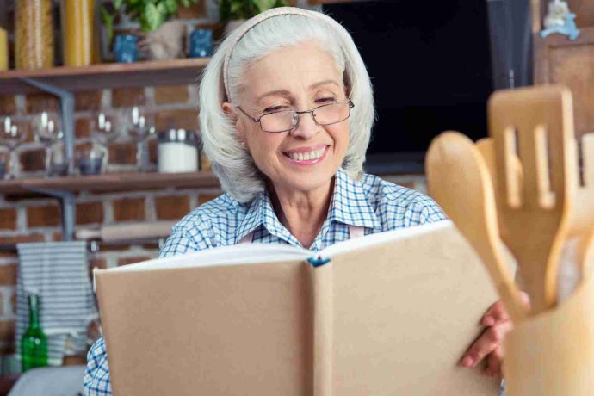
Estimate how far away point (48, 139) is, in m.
2.55
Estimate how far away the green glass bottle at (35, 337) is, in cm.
257.8
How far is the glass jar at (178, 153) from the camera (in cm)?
246.7
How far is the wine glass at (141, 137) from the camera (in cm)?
251.8
